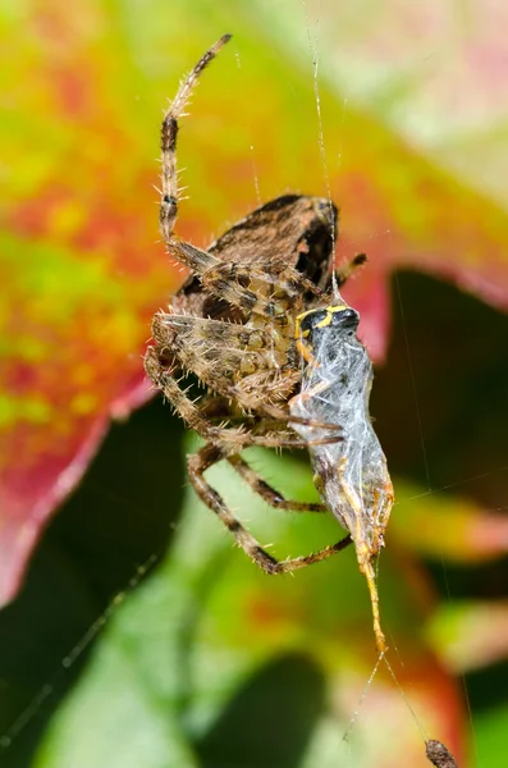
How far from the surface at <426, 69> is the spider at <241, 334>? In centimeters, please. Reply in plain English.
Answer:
Just about 2.3 centimetres.
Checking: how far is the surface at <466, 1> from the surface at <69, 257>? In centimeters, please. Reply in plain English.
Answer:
My estimate is 3.0 centimetres.
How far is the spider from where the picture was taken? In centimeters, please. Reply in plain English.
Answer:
About 7.8 centimetres from the camera.
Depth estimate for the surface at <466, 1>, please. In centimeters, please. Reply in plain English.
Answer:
About 8.8 centimetres.
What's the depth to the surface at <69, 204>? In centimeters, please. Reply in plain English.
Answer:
It's about 8.3 centimetres away.
